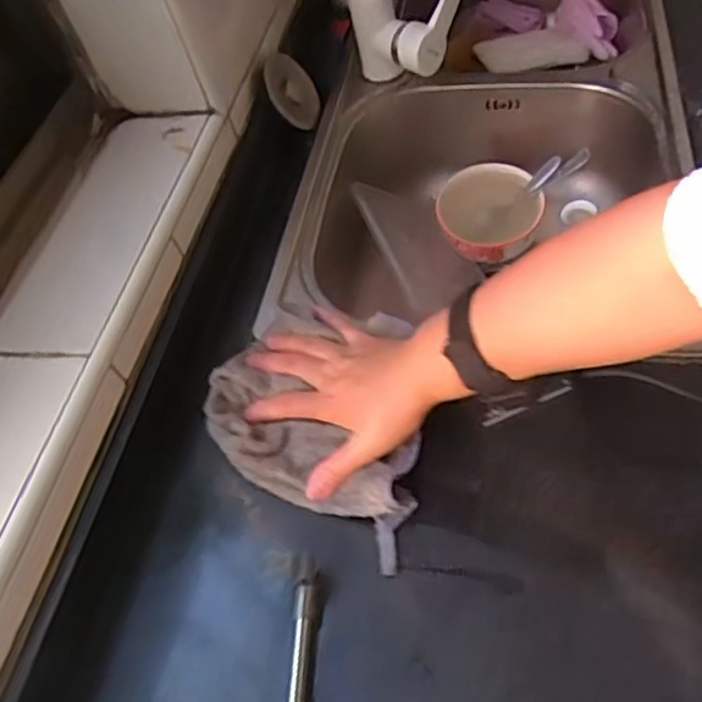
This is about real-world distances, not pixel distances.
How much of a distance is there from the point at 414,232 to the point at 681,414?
413 millimetres

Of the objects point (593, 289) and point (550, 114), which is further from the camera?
point (550, 114)

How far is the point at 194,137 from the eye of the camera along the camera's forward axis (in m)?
0.664

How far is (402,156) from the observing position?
3.080ft

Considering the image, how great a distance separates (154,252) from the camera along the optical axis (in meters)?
0.596

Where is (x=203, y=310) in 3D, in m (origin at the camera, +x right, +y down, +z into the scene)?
(-0.148, -0.044, 0.741)

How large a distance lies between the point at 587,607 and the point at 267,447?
0.247 metres

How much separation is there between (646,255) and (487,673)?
0.271 m

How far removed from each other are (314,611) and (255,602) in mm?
47

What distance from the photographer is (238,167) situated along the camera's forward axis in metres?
0.759

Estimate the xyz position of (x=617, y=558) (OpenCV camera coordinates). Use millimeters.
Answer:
(180, 139, 464)

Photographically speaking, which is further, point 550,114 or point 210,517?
point 550,114

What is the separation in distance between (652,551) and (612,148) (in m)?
0.567

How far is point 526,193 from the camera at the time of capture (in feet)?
2.806

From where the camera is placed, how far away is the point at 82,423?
1.721 feet

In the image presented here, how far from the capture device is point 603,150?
85.3 cm

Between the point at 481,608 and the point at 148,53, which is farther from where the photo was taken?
the point at 148,53

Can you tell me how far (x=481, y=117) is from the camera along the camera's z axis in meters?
0.864

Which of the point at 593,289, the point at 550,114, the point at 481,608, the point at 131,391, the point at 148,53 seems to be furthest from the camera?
the point at 550,114

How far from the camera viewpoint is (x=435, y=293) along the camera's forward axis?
0.759 meters

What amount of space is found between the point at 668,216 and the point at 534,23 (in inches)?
36.54

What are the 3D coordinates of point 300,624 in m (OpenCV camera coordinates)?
(-0.029, 0.171, 0.465)

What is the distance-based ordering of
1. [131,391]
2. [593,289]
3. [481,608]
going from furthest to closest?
[131,391]
[481,608]
[593,289]
